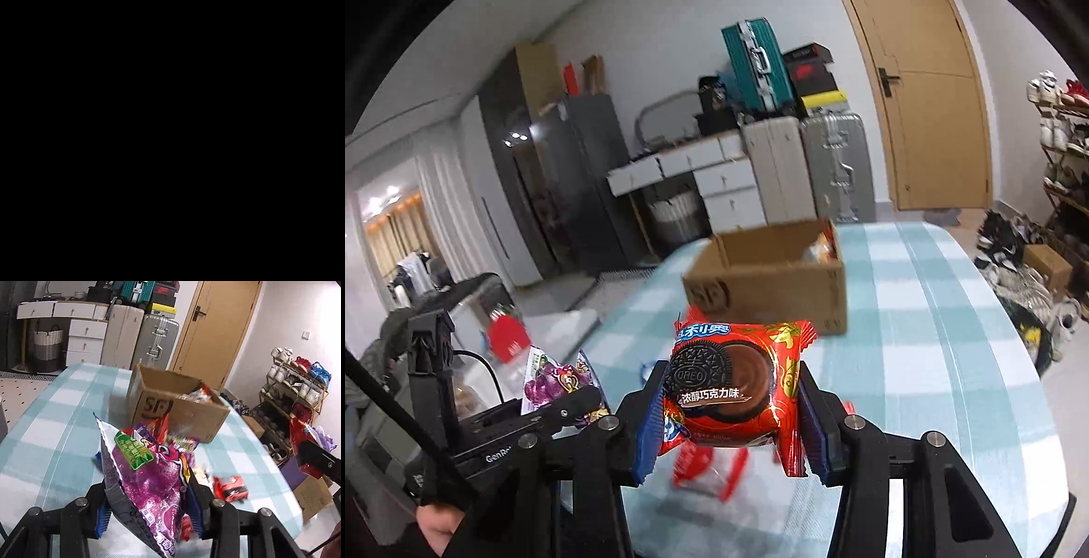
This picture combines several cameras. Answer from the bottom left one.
is the door near [219, 318] closer than 62 inches to the camera
A) Yes
B) No

B) No

From the viewpoint of this shot, is the purple snack bag near [149, 476] under 3 inches away?
A) No
B) Yes

A) No

How far off is pixel [192, 302] from whoever took this picture?
A) 267.7 inches
B) 79.1 inches
C) 145.5 inches

B) 79.1 inches

